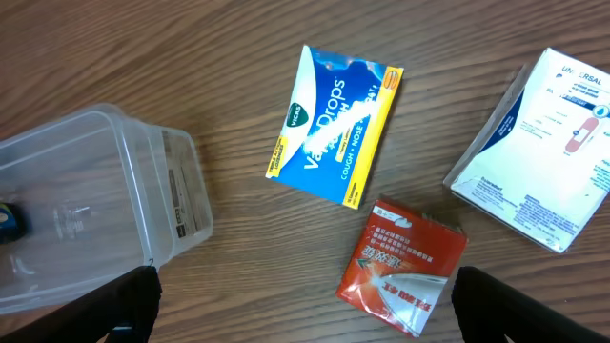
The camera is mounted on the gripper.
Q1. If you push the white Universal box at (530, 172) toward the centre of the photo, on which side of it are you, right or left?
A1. right

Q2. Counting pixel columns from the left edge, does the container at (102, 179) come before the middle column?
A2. yes

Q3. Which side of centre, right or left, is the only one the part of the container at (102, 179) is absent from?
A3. right

